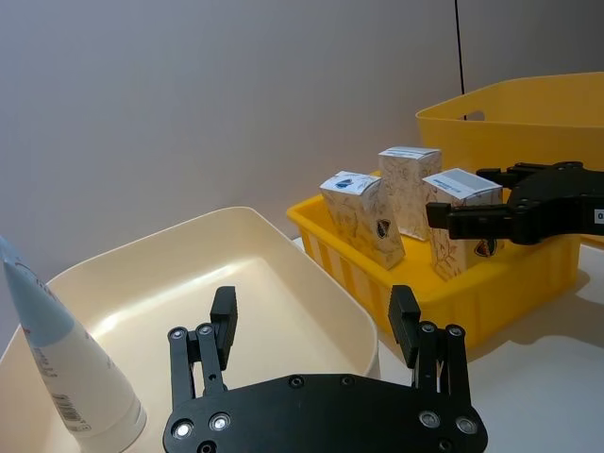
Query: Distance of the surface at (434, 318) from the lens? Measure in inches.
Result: Approximately 9.6 inches.
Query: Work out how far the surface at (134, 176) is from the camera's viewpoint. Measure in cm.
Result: Approximately 42.7 centimetres.
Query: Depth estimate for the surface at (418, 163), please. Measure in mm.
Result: Approximately 384 millimetres.
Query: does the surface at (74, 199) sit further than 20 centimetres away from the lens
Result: Yes.
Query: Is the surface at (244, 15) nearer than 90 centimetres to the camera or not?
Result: Yes.
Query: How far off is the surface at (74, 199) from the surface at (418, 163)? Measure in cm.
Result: Approximately 37.7 centimetres.
